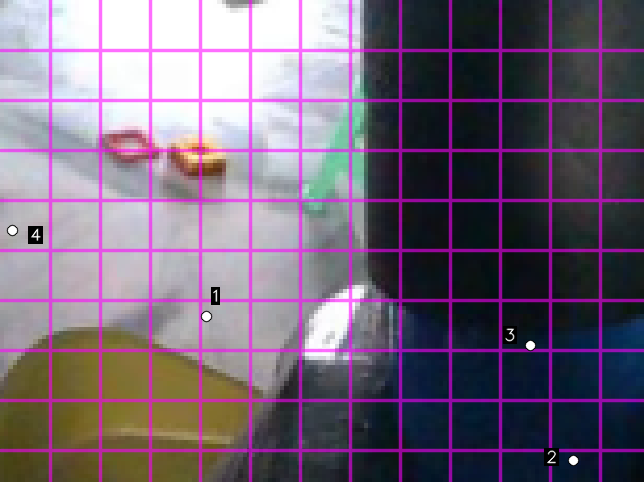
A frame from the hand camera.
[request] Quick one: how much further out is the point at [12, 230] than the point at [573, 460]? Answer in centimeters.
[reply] Around 123.5 cm.
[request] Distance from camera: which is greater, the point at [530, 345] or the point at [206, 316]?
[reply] The point at [206, 316].
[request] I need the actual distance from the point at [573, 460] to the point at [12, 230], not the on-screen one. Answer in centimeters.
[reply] Around 131.0 cm.
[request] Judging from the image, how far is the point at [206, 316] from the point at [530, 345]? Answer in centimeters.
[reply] Around 121.4 cm.
